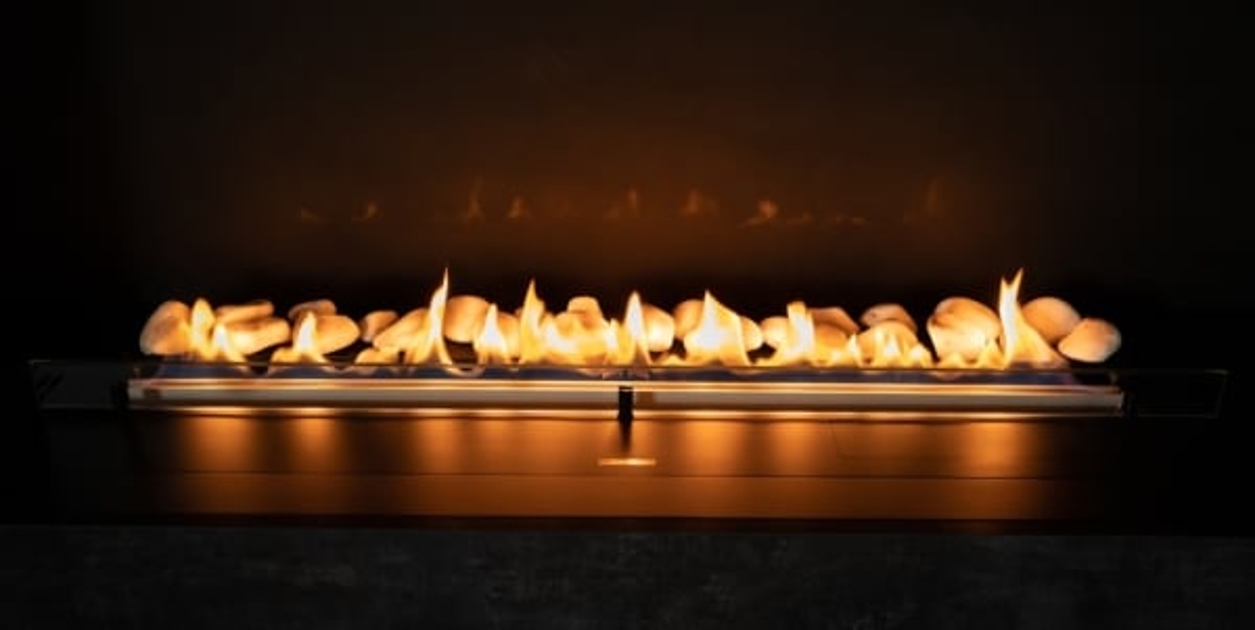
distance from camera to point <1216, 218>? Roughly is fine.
About 2.03 m.
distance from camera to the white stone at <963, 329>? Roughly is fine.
About 1.91 m.
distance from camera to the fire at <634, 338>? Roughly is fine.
About 1.88 m.
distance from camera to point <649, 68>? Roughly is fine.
About 1.95 m.
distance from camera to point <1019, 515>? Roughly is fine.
About 1.61 m.
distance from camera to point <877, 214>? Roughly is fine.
About 2.02 m.
